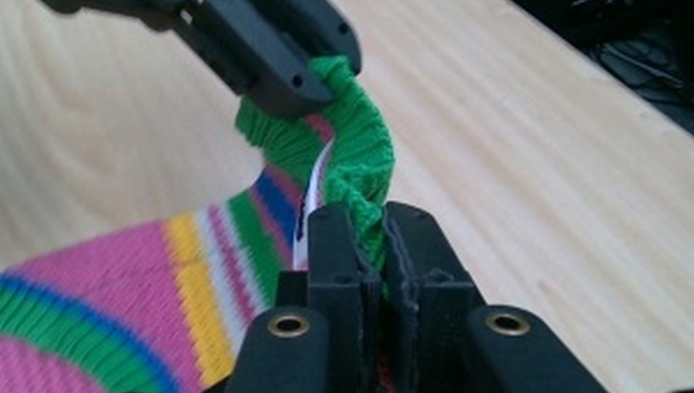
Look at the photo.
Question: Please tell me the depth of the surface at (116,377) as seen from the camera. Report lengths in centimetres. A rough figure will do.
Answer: That's 19 cm.

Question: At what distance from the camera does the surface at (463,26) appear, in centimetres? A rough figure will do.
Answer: The surface at (463,26) sits about 40 cm away.

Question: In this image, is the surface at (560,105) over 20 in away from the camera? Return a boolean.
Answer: False

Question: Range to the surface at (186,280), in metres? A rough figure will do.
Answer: The depth is 0.22 m.

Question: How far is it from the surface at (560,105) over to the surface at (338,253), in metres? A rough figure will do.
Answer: Close to 0.31 m.

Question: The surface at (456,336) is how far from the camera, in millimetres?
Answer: Approximately 75 mm.

